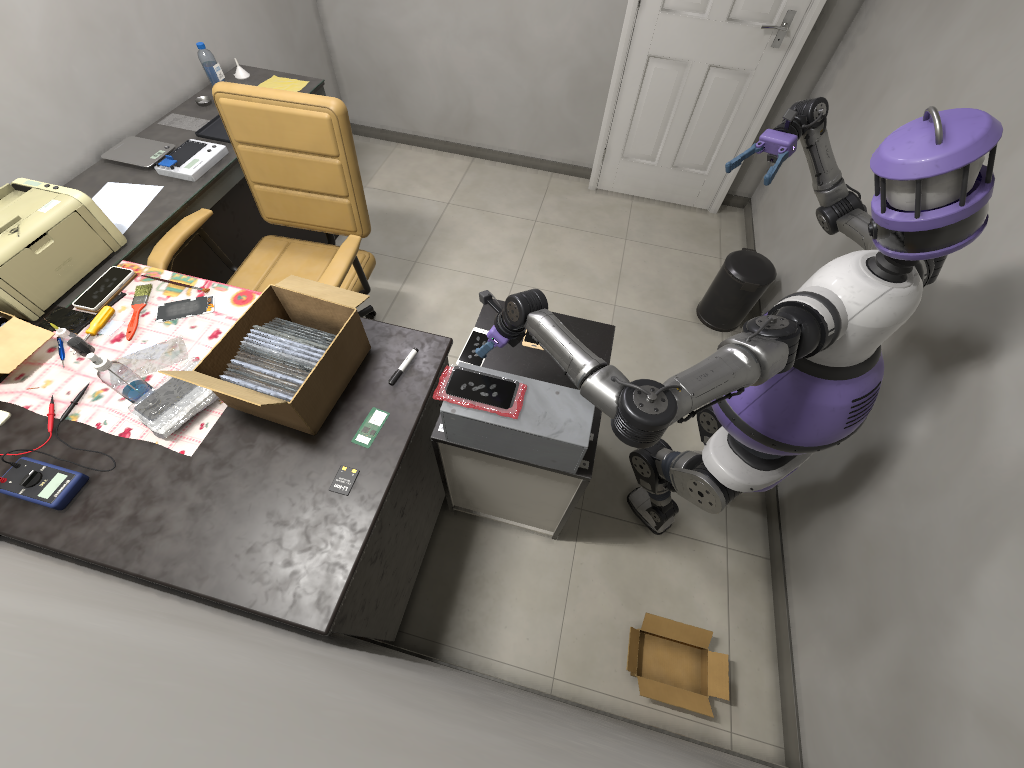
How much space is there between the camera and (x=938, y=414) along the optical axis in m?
1.134

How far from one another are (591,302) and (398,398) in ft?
5.102

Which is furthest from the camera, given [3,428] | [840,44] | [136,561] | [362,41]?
[362,41]

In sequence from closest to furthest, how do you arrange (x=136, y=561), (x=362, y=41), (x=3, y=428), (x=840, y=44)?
(x=136, y=561), (x=3, y=428), (x=840, y=44), (x=362, y=41)

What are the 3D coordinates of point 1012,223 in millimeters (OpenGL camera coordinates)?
(1248, 400, -1058)

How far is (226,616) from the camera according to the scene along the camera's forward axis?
0.801 m

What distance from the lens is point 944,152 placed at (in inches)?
24.41

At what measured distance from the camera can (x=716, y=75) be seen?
232.0 cm

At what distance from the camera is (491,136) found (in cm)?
301.0

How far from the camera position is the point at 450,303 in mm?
2362

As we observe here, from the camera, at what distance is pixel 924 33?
5.092 ft

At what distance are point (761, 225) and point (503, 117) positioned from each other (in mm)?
1821

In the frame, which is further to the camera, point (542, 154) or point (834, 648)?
point (542, 154)

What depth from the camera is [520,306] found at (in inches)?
32.88

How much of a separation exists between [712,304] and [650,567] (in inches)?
54.79

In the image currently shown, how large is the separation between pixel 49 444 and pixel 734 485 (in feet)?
5.881

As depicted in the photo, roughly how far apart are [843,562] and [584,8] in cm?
286.2

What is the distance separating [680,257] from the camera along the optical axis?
8.737 ft

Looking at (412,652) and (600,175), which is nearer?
(412,652)

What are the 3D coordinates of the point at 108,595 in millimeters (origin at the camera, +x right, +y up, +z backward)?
(-555, -291, -584)

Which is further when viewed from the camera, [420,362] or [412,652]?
[412,652]

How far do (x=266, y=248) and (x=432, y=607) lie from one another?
1608mm

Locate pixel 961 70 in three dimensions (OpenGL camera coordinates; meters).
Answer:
(1.417, 0.988, -1.338)
